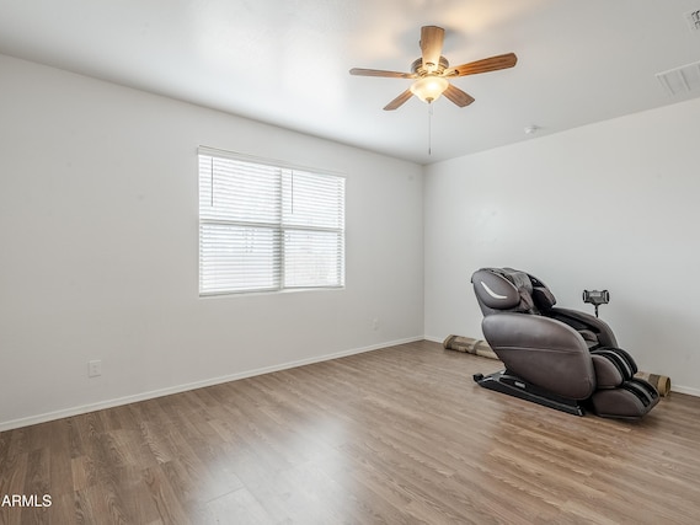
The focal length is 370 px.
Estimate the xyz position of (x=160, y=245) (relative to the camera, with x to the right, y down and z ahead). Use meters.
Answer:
(-1.68, -0.15, 3.32)

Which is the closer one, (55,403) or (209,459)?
(209,459)

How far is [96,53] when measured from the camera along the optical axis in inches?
104

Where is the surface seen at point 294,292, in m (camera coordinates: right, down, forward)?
(-0.62, 0.33, 4.20)

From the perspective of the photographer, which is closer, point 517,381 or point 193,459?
point 193,459

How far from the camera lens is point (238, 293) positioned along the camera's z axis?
149 inches

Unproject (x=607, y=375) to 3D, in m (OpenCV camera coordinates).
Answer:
(1.91, 0.84, 2.72)

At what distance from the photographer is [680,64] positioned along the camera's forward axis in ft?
8.75

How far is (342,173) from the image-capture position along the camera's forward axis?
15.2 ft

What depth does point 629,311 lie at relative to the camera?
11.9 feet

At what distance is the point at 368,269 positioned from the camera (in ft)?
16.2

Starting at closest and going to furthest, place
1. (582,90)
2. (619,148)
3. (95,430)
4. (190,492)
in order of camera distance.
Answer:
(190,492) < (95,430) < (582,90) < (619,148)

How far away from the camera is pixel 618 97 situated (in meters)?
3.22

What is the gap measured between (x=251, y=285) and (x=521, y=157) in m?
3.53

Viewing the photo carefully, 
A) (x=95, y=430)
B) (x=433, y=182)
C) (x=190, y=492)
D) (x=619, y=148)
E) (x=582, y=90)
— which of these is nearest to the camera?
(x=190, y=492)

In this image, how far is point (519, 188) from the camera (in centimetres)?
452

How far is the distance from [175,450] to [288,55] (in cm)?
273

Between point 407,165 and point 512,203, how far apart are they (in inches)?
62.7

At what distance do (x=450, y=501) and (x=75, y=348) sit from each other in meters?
2.88

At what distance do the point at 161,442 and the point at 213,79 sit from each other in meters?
2.71

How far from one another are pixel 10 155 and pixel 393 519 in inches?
134

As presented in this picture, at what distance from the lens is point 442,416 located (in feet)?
9.35

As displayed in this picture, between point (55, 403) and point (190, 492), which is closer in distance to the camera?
point (190, 492)
